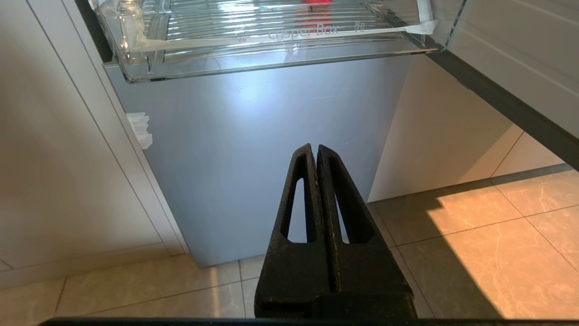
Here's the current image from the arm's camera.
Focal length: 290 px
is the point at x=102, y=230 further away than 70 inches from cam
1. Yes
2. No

2

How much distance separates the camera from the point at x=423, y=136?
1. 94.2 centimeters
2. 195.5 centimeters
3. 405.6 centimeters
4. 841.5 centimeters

1

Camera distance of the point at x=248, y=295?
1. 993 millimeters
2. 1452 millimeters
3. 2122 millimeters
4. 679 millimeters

1

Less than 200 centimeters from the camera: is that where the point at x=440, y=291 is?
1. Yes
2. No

1

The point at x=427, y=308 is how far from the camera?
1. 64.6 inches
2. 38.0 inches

2

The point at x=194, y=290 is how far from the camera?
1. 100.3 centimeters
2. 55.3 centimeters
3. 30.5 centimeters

1

